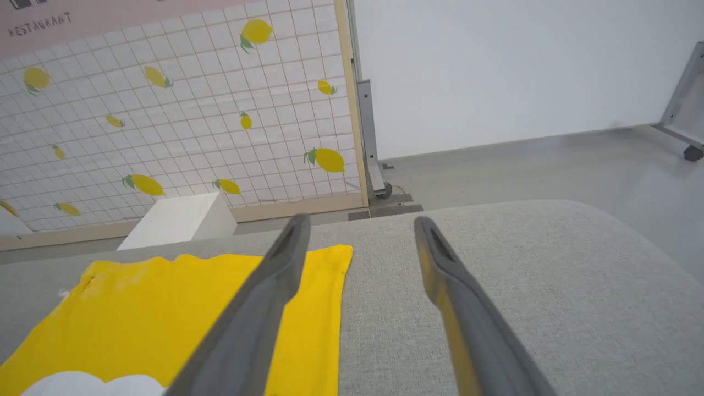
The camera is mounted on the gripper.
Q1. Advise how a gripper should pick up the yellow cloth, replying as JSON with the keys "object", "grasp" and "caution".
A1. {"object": "yellow cloth", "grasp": "pinch a raised fold or an edge between the fingers and lift slowly", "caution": "avoid pressing hard into the surface beneath or dragging the fabric"}

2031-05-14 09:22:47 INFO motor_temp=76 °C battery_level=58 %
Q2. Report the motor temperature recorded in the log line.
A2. 76 °C

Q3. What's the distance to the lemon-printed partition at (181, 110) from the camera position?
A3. Estimated at 28.4 in.

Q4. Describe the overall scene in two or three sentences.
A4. A yellow cloth with a white patch lies on a grey surface, with two dark gripper fingers reaching in from the bottom of the view. Behind it stand a panel with a grid and lemon pattern and a plain white panel on casters. A white box-like object sits by the patterned panel, and grey floor shows to the right.

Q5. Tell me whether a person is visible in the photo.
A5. No, nobody is visible.

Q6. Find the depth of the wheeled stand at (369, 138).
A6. About 38.3 in.

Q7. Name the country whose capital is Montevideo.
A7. Uruguay

